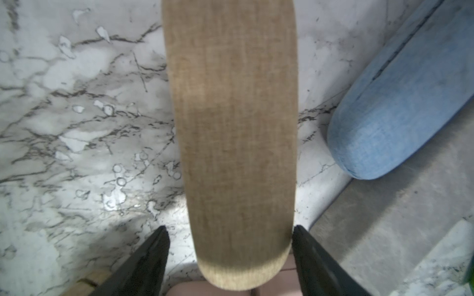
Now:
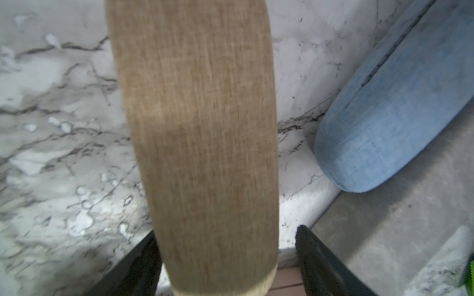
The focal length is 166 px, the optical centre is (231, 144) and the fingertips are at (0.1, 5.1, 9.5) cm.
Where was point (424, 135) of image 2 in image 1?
[429, 126]
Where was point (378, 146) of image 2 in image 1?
[388, 134]
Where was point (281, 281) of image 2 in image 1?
[291, 262]
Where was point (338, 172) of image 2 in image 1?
[349, 157]
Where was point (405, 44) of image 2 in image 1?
[413, 41]
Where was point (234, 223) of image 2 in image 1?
[257, 196]
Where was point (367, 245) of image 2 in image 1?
[375, 227]
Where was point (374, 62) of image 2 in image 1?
[384, 58]
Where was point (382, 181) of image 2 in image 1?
[390, 169]
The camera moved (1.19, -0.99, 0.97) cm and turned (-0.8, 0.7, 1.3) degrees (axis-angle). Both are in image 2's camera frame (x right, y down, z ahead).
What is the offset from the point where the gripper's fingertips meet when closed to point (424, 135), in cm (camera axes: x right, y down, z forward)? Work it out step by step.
In image 1: (429, 126)
Lens distortion: small
With the camera's turn undone = (429, 126) rotated by (0.8, -0.7, -1.3) degrees = (424, 120)
Disparity in y = 120 - 135 = -15 px
Pixels from centre = 120 - 144 = -24 px
Depth = (focal length * move down - pixels from centre * move ahead) / disparity = (166 * (-0.99) - (-24) * 0.97) / (-15) = (-164.34 - (-23.28)) / (-15) = -141.06 / (-15) = 9.4 cm
Right of the camera = (x - centre x) * depth / focal length = (424 - 231) * 9.4 / 166 = 10.9 cm
Down from the camera = (y - centre y) * depth / focal length = (135 - 144) * 9.4 / 166 = -0.5 cm
Offset = (right, down, depth) - fingertips = (10.9, -0.5, 9.4) - (0.1, 5.1, 9.5) = (10.8, -5.6, -0.1) cm
Between the fingers? no
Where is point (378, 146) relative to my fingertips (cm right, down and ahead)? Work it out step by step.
In image 1: (388, 134)
Lens distortion: small
With the camera's turn undone = (388, 134) rotated by (0.8, -0.7, -1.3) degrees = (384, 128)
Disparity in y = 128 - 146 = -18 px
Pixels from centre = 128 - 144 = -16 px
Depth = (focal length * move down - pixels from centre * move ahead) / disparity = (166 * (-0.99) - (-16) * 0.97) / (-18) = (-164.34 - (-15.52)) / (-18) = -148.82 / (-18) = 8.3 cm
Right of the camera = (x - centre x) * depth / focal length = (378 - 231) * 8.3 / 166 = 7.4 cm
Down from the camera = (y - centre y) * depth / focal length = (146 - 144) * 8.3 / 166 = 0.1 cm
Offset = (right, down, depth) - fingertips = (7.4, 0.1, 8.3) - (0.1, 5.1, 9.5) = (7.3, -5.0, -1.2) cm
Between the fingers? no
